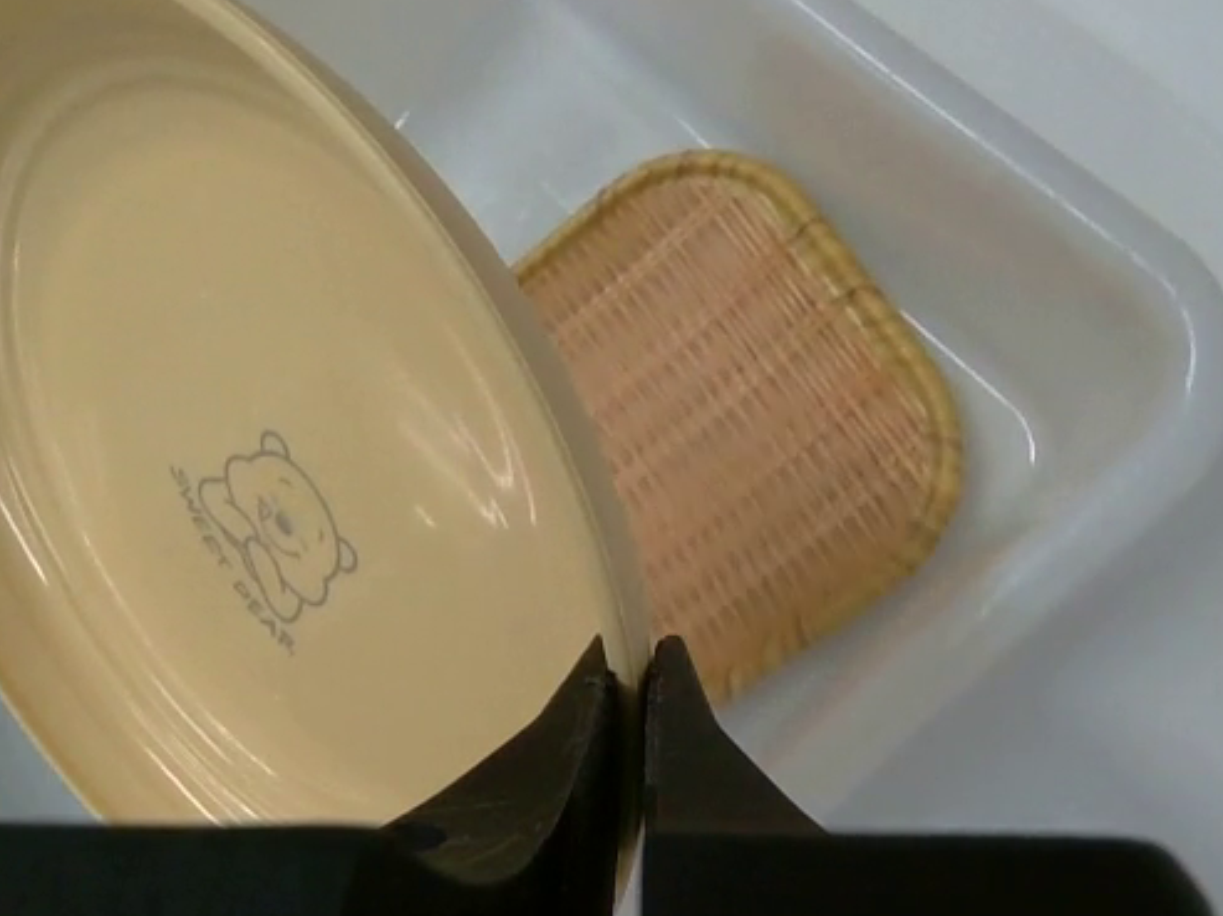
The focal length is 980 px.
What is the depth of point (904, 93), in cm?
26.8
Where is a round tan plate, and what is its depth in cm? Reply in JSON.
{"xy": [236, 448], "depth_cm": 18.6}
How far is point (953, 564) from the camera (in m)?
0.358
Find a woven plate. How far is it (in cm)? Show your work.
Pixel: (770, 410)
Edge pixels: (598, 200), (867, 602)
Apparent size = √((867 − 598)² + (602 − 200)²) = 484 px
True size ≈ 19.3 cm
Distance from the camera = focal length × true size ÷ apparent size = 980 × 19.3 ÷ 484 = 39.1 cm
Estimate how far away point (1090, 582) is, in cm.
35.7
